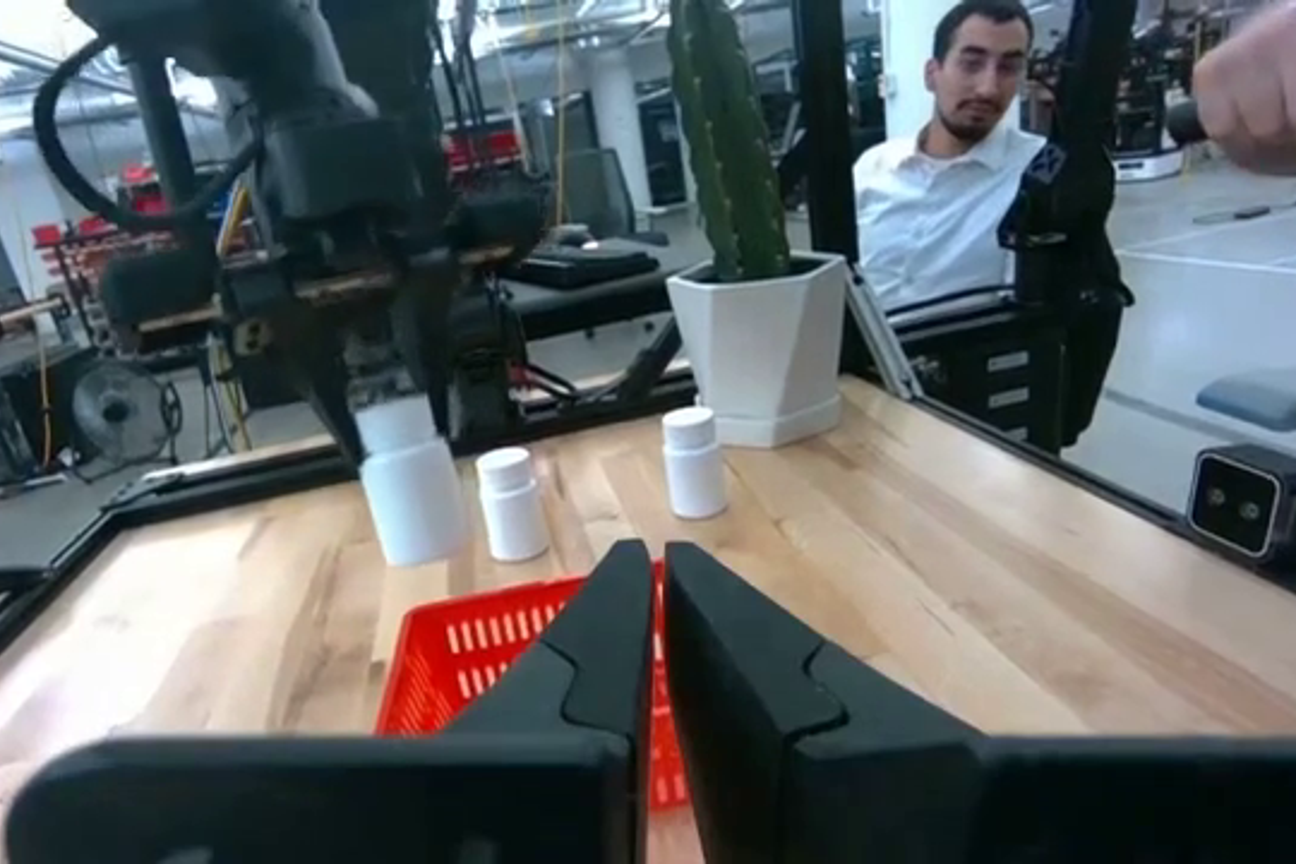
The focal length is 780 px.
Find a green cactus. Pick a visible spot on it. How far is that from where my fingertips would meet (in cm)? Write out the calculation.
Where the fingertips would meet: at (657, 575), depth ≈ 11.0 cm
Green cactus: at (714, 92), depth ≈ 59.5 cm
Ahead = object depth − fingertip depth = 59.5 − 11.0 = 48.5 cm
Right of the fingertips ≈ 8.9 cm
Down from the fingertips ≈ -28.6 cm
Straight-line distance = √(ahead² + right² + down²) = √(48.5² + 8.9² + (-28.6)²) = 57.0 cm
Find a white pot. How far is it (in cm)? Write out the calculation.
Position in the image: (762, 327)
Edges: (758, 281), (775, 446)
Size in the image = √((775 − 758)² + (446 − 281)²) = 166 px
Physical size ≈ 12.8 cm
Distance from the camera = focal length × physical size ÷ size in the image = 780 × 12.8 ÷ 166 = 60.1 cm
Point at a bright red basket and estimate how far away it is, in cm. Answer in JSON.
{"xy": [469, 658], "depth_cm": 32.6}
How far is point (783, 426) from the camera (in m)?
0.613
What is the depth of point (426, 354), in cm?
32.9
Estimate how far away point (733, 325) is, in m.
0.602
